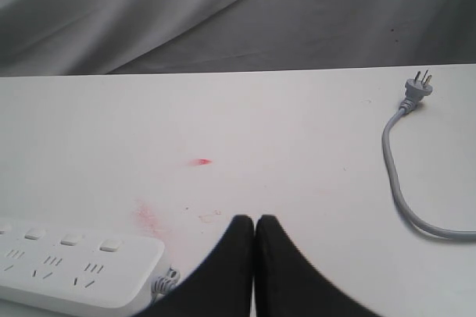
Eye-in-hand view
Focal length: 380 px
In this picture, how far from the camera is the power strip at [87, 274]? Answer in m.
Approximately 0.311 m.
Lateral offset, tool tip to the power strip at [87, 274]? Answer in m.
Left: 0.129 m.
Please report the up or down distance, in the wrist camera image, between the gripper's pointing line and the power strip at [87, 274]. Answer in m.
Down: 0.125 m.
